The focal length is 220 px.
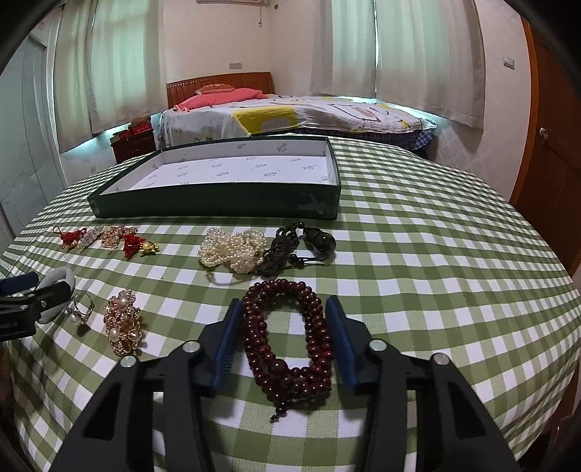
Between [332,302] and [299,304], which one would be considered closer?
[332,302]

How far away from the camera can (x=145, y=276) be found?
0.504 ft

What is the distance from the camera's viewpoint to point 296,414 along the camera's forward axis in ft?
0.262

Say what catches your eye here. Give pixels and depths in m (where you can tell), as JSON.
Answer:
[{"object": "pearl brooch", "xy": [121, 323], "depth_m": 0.105}, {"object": "dark red bead bracelet", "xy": [288, 340]}]

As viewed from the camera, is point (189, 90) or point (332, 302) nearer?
point (332, 302)

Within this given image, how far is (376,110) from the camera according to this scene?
1050mm

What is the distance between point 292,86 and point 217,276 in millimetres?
2818

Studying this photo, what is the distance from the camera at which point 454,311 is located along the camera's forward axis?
0.115 metres

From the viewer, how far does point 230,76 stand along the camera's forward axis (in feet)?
6.769

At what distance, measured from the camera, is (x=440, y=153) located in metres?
1.216

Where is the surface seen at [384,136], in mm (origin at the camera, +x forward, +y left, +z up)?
(933, -513, 570)

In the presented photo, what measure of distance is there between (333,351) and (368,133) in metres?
1.028

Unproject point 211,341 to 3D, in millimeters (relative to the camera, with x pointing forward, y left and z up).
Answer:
(79, 28, -36)

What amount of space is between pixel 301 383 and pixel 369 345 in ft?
0.109

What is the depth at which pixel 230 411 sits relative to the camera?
0.264ft

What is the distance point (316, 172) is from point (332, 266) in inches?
7.19

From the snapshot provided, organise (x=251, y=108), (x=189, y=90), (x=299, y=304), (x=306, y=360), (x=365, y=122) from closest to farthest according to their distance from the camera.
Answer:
(x=306, y=360), (x=299, y=304), (x=251, y=108), (x=365, y=122), (x=189, y=90)

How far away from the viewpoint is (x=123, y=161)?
5.456 feet
